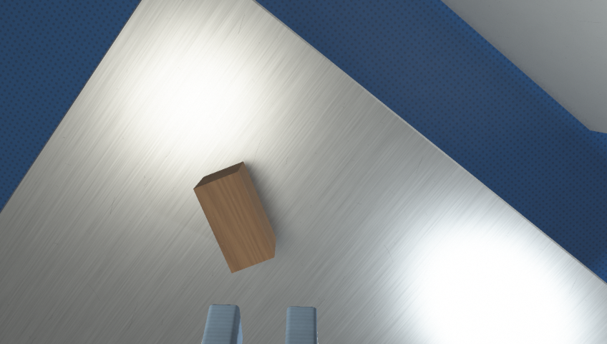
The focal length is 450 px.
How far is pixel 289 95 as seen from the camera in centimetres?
45.2

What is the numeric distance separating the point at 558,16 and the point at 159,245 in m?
0.763

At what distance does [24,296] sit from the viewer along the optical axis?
490 millimetres

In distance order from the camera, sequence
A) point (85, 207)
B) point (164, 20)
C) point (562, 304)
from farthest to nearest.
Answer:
1. point (562, 304)
2. point (85, 207)
3. point (164, 20)

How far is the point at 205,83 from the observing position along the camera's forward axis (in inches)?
17.61

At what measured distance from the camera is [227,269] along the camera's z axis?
0.490 m

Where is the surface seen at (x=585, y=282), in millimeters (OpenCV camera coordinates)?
(318, 125, 505)

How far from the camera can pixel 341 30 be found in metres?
1.107

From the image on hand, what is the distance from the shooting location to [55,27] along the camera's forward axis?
3.565 ft

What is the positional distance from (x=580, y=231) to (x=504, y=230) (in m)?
0.932

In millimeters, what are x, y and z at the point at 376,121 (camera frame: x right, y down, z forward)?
(75, -52, 460)

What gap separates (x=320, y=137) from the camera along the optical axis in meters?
0.462

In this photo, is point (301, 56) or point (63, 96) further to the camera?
point (63, 96)

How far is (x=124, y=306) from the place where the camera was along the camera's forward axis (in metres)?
0.496

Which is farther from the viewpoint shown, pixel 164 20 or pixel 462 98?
pixel 462 98

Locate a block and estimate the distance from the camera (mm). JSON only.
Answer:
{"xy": [236, 217], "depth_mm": 424}

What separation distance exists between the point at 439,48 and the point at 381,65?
151mm

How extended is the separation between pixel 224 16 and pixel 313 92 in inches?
4.47
